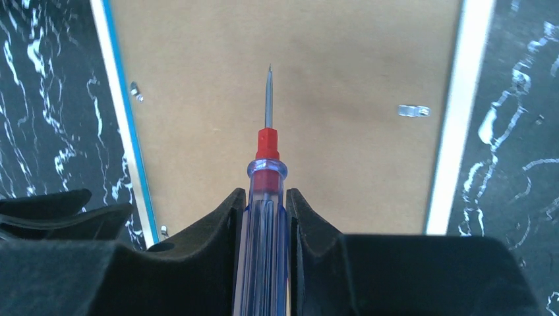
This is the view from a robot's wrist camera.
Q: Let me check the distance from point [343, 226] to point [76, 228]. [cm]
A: ~24.2 cm
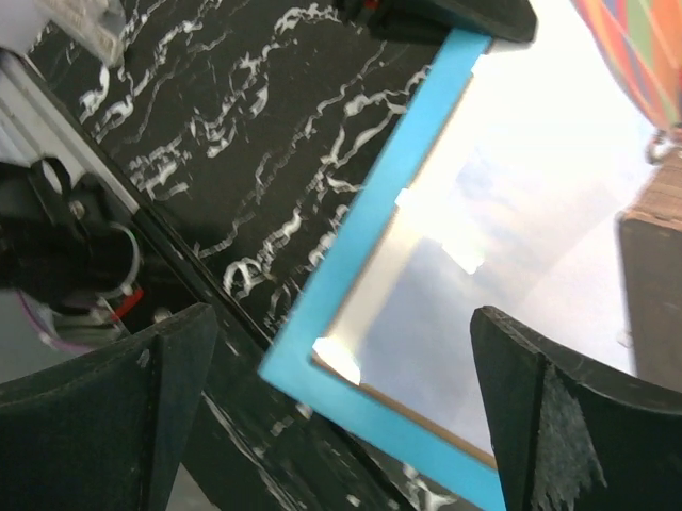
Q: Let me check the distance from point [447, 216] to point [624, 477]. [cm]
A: ~19.5 cm
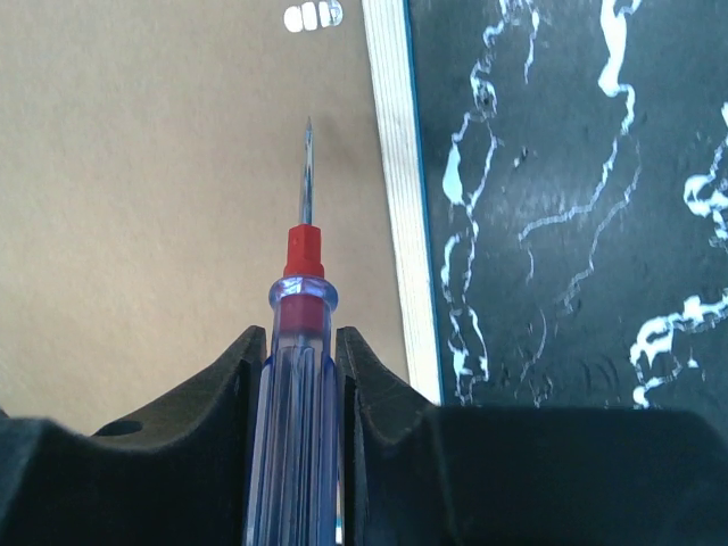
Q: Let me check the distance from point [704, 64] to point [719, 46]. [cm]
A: ~0.7 cm
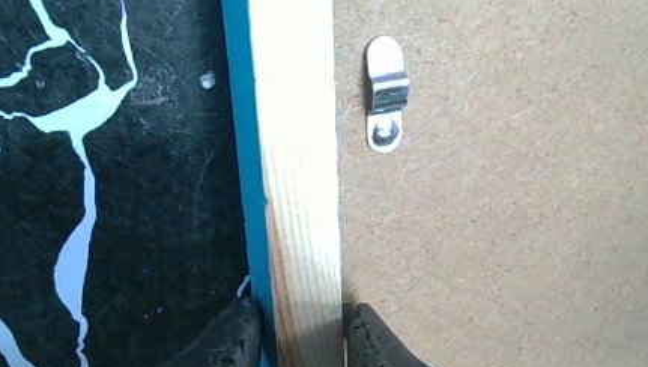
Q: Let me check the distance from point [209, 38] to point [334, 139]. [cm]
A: ~3.0 cm
